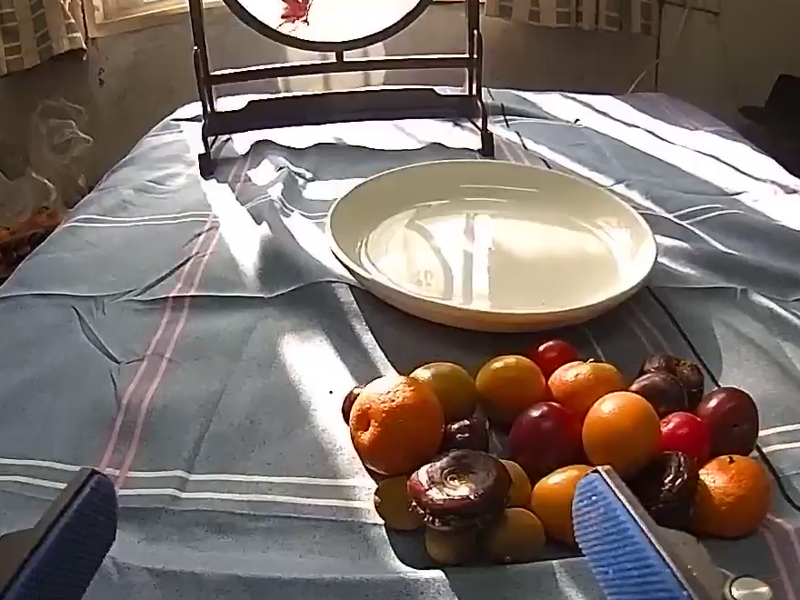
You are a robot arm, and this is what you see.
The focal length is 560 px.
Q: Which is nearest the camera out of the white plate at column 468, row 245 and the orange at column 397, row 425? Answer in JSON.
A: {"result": "orange"}
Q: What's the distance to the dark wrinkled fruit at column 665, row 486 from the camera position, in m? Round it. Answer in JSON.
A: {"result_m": 0.20}
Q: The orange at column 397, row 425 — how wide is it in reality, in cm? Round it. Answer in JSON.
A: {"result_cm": 4}
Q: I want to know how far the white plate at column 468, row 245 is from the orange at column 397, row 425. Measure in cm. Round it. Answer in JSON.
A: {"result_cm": 24}
